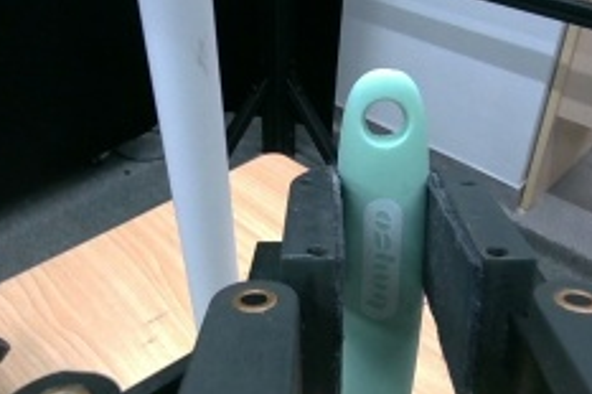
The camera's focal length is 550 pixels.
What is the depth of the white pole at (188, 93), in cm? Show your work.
Real size ~ 1.8 cm
Endpoints: (156, 99), (219, 89)
Apparent size = sqrt((219 - 156)**2 + (99 - 89)**2) = 64 px
Depth = focal length * real size / apparent size = 550 * 1.8 / 64 = 15.5 cm
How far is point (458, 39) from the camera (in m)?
1.58
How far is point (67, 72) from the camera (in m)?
1.42
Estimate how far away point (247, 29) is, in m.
1.72
